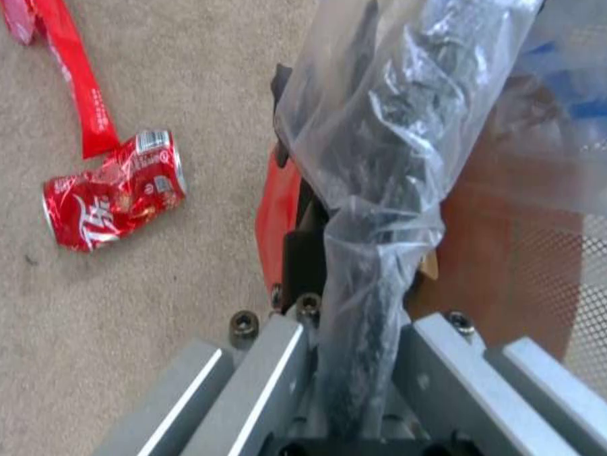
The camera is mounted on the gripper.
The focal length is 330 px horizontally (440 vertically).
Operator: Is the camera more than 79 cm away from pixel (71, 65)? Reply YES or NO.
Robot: NO
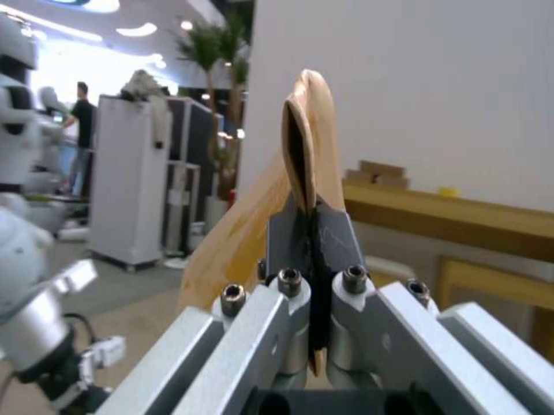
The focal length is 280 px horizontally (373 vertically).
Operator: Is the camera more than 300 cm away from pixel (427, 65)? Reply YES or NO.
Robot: NO
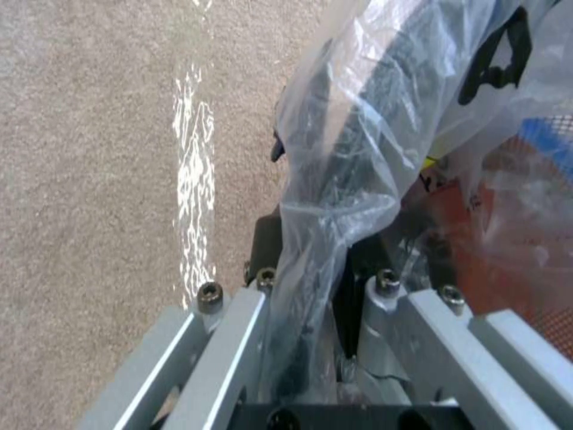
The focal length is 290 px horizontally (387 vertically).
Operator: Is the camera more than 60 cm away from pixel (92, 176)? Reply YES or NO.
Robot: NO
